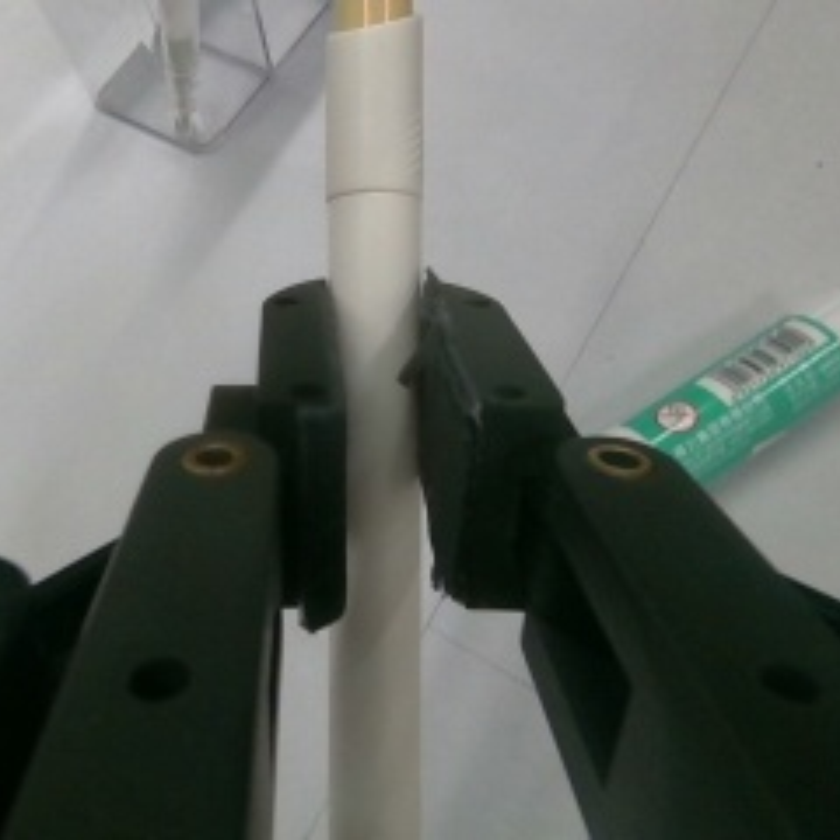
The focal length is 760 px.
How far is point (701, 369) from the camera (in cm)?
21.8
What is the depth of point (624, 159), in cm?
24.8
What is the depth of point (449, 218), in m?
0.250
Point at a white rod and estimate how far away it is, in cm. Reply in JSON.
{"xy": [369, 50], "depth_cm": 9.3}
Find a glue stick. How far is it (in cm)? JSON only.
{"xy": [761, 390], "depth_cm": 18.9}
